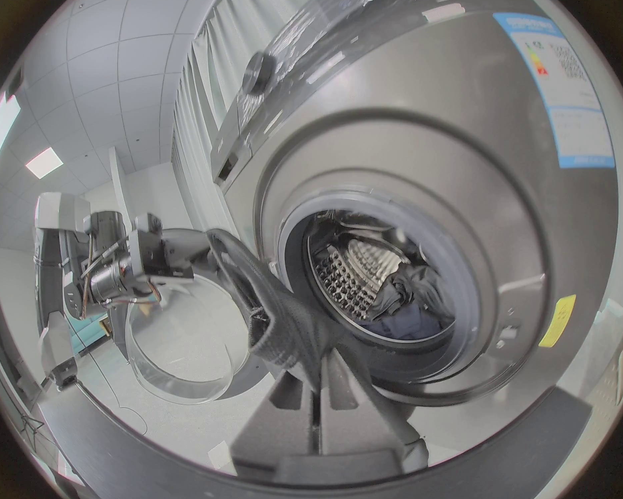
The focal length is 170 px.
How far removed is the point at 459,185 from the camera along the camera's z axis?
3.85 inches

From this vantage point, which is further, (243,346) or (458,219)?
(243,346)

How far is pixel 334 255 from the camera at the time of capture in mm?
600

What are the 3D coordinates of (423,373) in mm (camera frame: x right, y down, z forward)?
(159, 176, 185)

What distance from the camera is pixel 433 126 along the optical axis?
89 millimetres

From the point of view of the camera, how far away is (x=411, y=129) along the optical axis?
0.10 m

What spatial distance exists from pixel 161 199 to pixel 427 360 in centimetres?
462.9

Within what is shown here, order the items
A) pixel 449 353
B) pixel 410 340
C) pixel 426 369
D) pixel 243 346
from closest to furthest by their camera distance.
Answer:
1. pixel 449 353
2. pixel 426 369
3. pixel 410 340
4. pixel 243 346

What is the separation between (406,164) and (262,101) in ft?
0.59

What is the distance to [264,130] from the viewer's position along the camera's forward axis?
0.20 metres

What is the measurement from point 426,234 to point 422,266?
1.004 feet

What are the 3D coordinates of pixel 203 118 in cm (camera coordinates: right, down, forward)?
(-95.5, -116.3, 114.9)

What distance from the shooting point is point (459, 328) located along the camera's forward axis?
13.1 cm

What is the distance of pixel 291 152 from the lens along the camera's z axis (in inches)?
7.71

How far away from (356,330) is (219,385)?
351 millimetres

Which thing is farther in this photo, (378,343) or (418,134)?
(378,343)

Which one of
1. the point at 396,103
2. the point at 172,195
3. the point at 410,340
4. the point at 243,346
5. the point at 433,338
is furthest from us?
the point at 172,195

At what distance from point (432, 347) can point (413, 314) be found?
0.11 meters

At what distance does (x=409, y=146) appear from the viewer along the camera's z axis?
0.361ft

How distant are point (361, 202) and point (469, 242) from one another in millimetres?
101

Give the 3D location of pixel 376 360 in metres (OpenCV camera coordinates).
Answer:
(0.123, 0.210, 0.280)

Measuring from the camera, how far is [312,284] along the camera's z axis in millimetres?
385
